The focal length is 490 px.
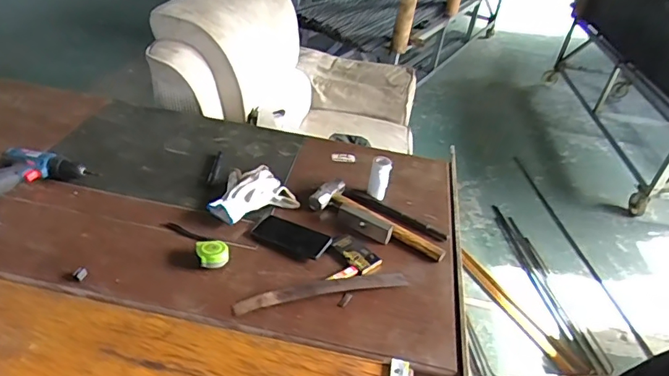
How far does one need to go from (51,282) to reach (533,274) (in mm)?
1854

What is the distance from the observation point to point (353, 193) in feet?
3.733

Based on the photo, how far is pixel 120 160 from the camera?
1178 mm

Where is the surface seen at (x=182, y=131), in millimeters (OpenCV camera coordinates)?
(-400, -149, 1299)

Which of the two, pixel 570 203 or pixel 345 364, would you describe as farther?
pixel 570 203

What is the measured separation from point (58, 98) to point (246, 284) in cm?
87.4

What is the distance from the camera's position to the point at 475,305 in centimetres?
190.3

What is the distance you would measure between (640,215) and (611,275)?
1.679 feet

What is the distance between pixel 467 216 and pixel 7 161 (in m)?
1.908

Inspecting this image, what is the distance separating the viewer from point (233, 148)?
4.173 ft

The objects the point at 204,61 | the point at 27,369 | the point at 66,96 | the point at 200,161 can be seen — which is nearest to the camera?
the point at 27,369

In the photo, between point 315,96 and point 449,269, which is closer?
point 449,269

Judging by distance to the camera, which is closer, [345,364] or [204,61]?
[345,364]

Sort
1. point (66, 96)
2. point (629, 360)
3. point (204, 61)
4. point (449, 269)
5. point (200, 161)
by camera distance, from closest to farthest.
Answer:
1. point (449, 269)
2. point (200, 161)
3. point (66, 96)
4. point (204, 61)
5. point (629, 360)

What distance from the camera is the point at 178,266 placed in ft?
3.067

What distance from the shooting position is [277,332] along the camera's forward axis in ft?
2.711

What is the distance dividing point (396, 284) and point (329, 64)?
165.1cm

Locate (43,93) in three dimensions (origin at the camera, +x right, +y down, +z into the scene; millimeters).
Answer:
(-811, -263, 1375)

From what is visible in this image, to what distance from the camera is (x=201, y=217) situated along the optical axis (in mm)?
1023

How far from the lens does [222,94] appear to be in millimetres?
1616

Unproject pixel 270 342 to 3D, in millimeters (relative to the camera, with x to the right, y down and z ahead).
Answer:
(-104, 252, 803)

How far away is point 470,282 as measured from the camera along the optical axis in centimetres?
201.1

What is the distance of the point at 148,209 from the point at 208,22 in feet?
2.559
